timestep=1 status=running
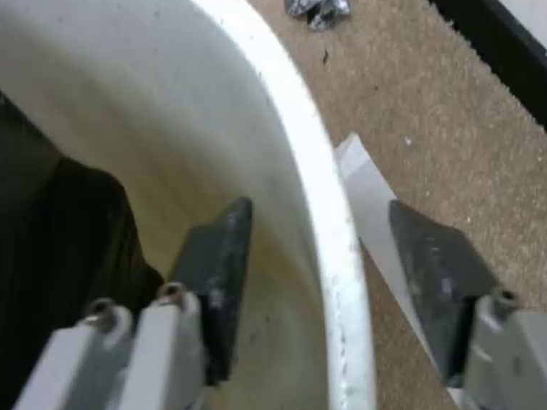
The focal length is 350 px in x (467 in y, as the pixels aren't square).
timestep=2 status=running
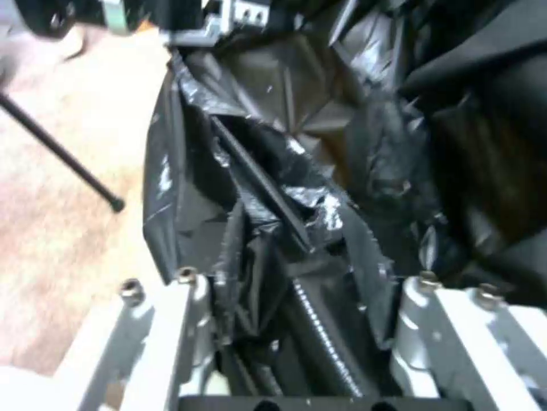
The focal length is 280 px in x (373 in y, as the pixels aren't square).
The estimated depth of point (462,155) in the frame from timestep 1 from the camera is 0.365m.
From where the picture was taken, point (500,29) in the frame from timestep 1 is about 0.363m away.
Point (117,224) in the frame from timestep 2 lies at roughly 0.781m from the camera.
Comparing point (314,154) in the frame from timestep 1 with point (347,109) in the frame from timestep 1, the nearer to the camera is point (314,154) in the frame from timestep 1.
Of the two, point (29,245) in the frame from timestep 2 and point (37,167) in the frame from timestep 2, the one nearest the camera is point (29,245) in the frame from timestep 2.
